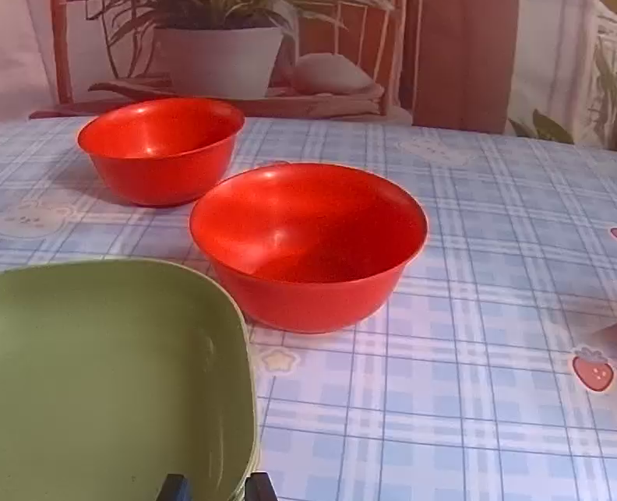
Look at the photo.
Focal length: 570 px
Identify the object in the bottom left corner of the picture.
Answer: It is a green tray or shallow dish with rounded corners.
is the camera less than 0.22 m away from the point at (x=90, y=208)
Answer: no
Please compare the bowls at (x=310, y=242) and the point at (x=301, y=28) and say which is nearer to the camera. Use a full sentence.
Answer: Of the bowls at (x=310, y=242) and the point at (x=301, y=28), the camera is closer to the bowls at (x=310, y=242).
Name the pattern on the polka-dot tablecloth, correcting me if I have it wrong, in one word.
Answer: Plaid
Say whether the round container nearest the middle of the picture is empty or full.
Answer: The round container nearest the middle is empty.
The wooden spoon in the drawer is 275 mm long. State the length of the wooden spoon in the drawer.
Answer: The wooden spoon in the drawer is 275 mm long.
